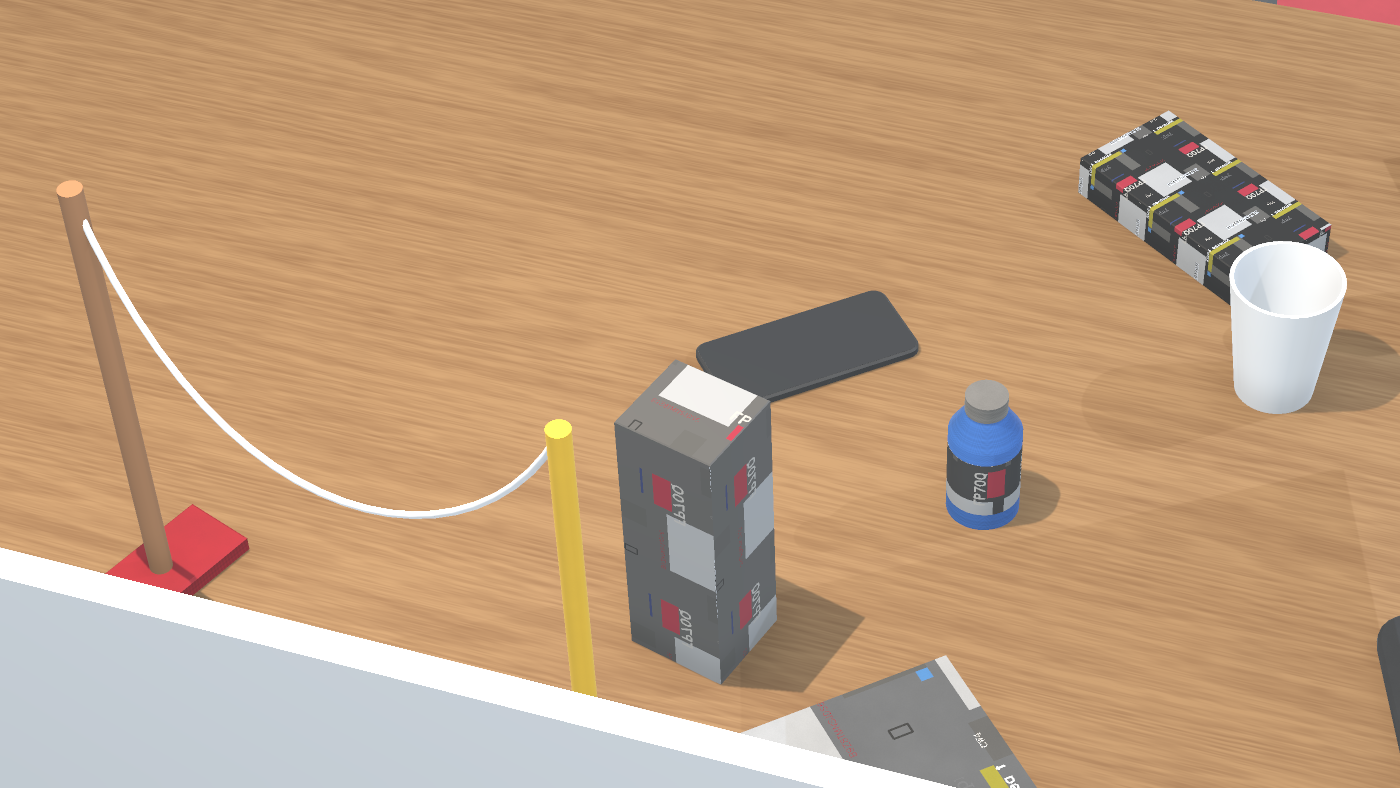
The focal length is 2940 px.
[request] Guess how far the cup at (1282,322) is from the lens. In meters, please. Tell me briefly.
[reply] The cup at (1282,322) sits about 2.05 meters away.
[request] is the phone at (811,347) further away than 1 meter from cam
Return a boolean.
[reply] True
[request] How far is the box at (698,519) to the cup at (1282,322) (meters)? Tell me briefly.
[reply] About 0.47 meters apart.
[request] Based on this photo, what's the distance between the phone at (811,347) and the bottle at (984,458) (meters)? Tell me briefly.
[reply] They're about 0.22 meters apart.
